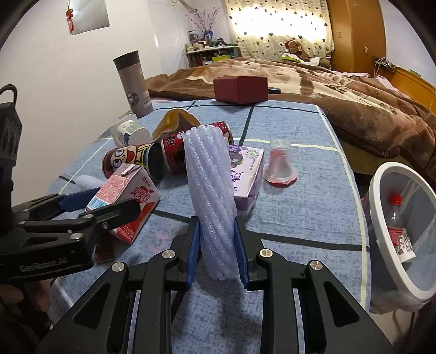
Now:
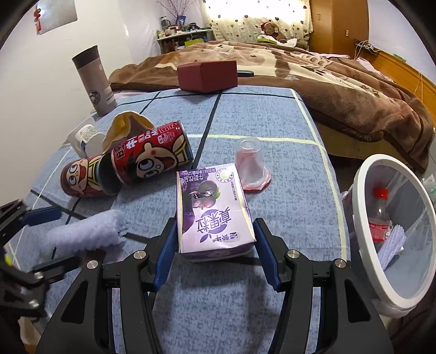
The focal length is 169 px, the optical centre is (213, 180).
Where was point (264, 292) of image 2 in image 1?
hidden
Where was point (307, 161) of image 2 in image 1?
[331, 164]
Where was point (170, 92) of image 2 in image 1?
[207, 101]
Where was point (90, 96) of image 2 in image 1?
[128, 98]
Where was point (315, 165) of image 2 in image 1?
[337, 167]
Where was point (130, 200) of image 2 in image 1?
[173, 187]
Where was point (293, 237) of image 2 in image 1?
[321, 222]
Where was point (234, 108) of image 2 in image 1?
[267, 119]
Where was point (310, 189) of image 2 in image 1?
[333, 185]
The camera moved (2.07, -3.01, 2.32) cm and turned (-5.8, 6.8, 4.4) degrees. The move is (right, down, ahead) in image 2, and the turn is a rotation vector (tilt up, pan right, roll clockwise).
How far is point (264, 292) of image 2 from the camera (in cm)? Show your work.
Match in image 1: hidden, so can't triangulate
Depth: about 10.3 cm
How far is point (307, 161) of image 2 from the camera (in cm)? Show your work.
Match in image 1: (331, 164)
Lens distortion: too large to triangulate
Depth: about 17.5 cm
